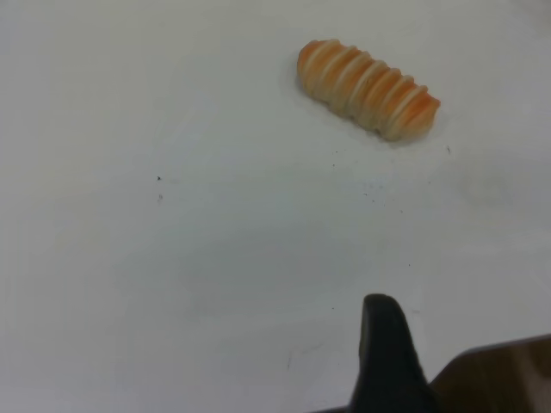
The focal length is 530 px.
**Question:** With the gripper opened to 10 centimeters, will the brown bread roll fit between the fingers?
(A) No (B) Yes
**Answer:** B

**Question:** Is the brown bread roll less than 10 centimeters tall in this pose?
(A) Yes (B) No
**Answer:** A

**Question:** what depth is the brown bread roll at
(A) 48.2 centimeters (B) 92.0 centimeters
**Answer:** A

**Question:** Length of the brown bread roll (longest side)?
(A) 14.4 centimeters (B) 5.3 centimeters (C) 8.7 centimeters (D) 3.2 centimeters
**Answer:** A

